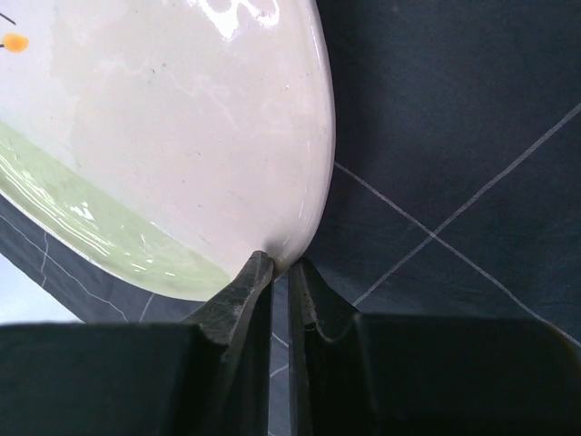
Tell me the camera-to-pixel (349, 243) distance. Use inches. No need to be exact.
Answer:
Around 6 inches
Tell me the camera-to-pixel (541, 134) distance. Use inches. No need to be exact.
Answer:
Around 4 inches
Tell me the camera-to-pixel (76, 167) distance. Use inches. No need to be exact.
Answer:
Around 7 inches
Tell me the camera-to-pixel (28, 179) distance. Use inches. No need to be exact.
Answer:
Around 8 inches
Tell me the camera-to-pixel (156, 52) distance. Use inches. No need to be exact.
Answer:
Around 5 inches
